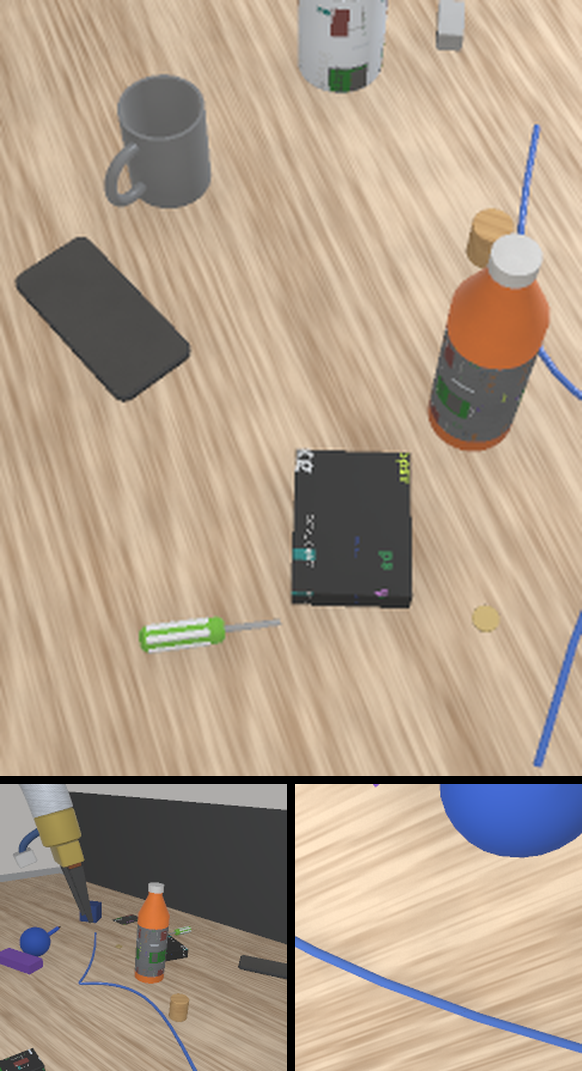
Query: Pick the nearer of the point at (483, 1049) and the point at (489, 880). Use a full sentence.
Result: Looking at the point at (483, 1049) and the point at (489, 880), the camera sits closer to the point at (489, 880).
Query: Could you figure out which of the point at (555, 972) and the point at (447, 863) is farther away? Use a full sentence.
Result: Of the point at (555, 972) and the point at (447, 863), the one sitting further away is the point at (555, 972).
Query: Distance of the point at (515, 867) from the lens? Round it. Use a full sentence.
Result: Seen from the camera, the point at (515, 867) lies at a depth of 23 centimetres.
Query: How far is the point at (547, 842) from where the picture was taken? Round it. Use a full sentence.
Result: The point at (547, 842) has a depth from the camera of 17 centimetres.
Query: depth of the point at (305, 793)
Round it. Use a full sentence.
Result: The estimated depth of the point at (305, 793) from the camera is 20 centimetres.
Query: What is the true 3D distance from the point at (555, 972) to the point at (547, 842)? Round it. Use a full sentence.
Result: Measured in 3D, the distance from the point at (555, 972) to the point at (547, 842) is 11 centimetres.
